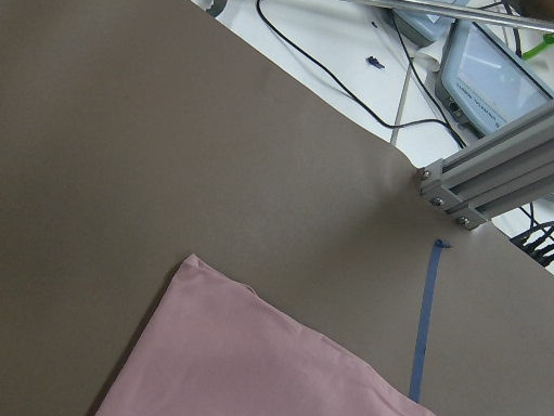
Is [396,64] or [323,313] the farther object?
[396,64]

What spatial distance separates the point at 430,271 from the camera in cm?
42.9

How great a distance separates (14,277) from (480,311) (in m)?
0.37

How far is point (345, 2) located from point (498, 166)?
396 millimetres

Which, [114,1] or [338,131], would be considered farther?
[338,131]

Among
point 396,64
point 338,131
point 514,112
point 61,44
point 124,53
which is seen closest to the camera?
point 61,44

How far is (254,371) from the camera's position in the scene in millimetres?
304

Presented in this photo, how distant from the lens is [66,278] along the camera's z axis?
0.26 metres

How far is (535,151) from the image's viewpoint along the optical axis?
1.251ft

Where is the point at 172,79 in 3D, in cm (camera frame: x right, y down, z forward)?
(-7.3, -9.1, 35.5)

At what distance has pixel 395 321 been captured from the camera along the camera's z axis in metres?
0.38

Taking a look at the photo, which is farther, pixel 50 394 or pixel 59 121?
pixel 59 121

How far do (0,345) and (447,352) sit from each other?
12.55 inches

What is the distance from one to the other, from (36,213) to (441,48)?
68.0cm

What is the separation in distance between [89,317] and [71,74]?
0.15 meters

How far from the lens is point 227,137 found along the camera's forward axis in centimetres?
36.2

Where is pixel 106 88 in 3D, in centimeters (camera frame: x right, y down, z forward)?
(-11.0, -7.7, 32.3)

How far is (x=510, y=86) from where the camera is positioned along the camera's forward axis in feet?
2.69

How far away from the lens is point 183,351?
11.18 inches

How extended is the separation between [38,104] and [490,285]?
39.9 cm

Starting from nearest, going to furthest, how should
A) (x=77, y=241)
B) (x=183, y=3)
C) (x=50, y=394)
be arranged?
1. (x=50, y=394)
2. (x=77, y=241)
3. (x=183, y=3)

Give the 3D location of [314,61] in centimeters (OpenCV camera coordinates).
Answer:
(4.6, -17.8, 62.1)

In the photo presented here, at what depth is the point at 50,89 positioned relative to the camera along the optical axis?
0.30 m
